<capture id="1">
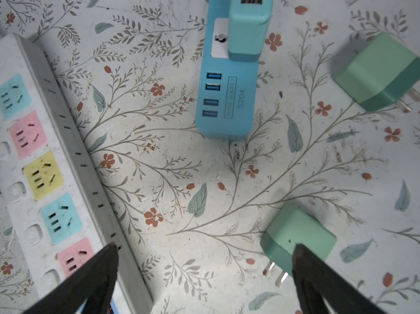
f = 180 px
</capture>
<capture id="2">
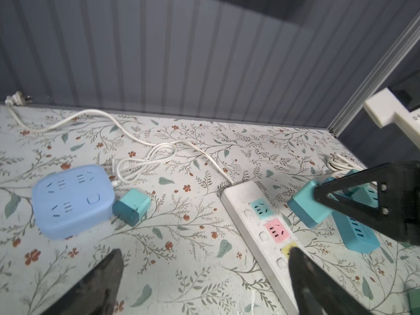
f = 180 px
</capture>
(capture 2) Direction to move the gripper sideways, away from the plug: left.
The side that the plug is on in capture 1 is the right.
